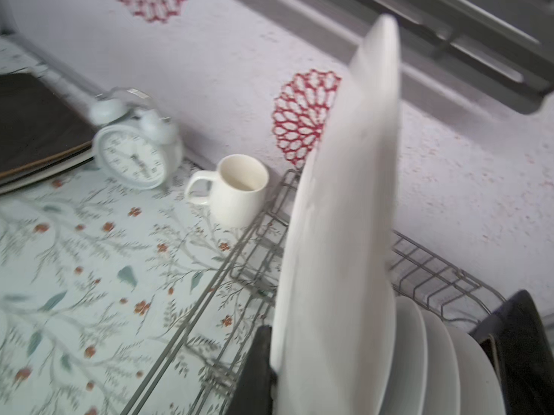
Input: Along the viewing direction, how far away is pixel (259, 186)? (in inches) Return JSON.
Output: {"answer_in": 16.8}
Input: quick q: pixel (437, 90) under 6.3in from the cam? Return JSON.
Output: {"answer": false}
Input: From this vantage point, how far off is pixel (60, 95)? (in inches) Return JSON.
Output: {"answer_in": 17.5}
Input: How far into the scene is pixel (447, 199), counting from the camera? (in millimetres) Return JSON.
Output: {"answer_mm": 371}
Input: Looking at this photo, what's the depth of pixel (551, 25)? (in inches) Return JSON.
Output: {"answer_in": 7.7}
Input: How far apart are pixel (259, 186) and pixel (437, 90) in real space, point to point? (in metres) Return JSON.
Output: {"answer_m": 0.279}
